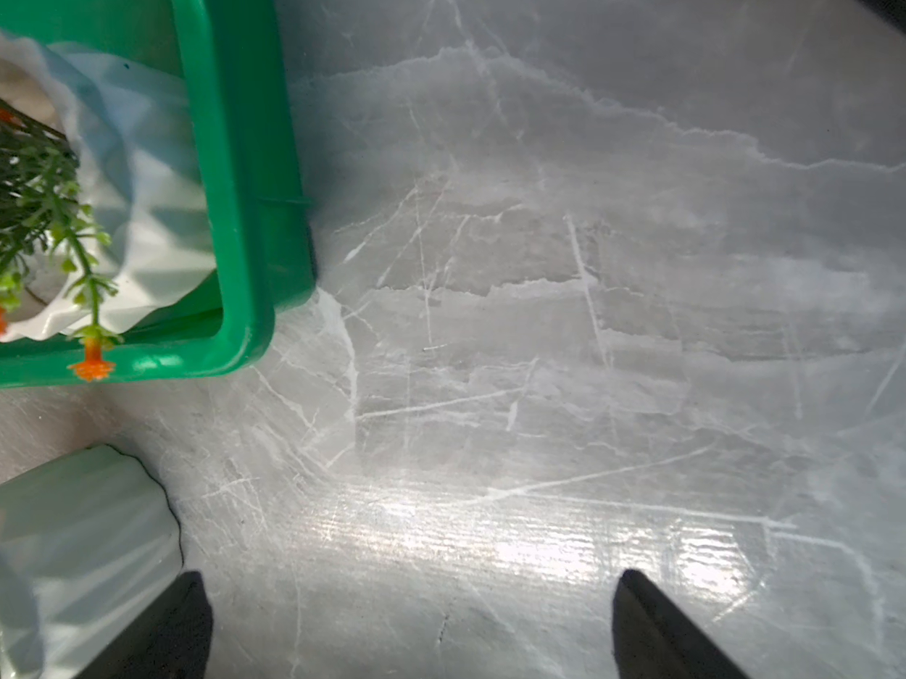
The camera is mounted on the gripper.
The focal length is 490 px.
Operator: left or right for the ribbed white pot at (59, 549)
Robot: Left, no doubt.
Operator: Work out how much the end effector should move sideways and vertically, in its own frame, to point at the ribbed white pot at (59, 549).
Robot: The gripper should go 0.147 m left and 0.083 m down.
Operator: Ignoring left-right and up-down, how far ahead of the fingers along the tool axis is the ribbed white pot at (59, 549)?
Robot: About 0.078 m.
